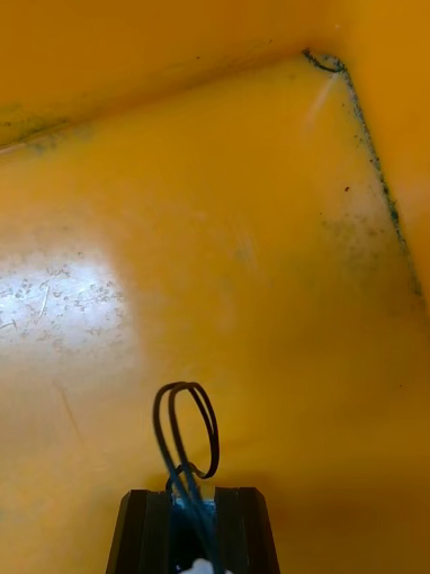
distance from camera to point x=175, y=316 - 4.3 inches.
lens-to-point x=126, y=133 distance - 4.4 inches.
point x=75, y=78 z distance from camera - 3.8 inches.
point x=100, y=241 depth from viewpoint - 4.4 inches.
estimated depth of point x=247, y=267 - 4.4 inches.
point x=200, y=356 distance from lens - 4.3 inches.
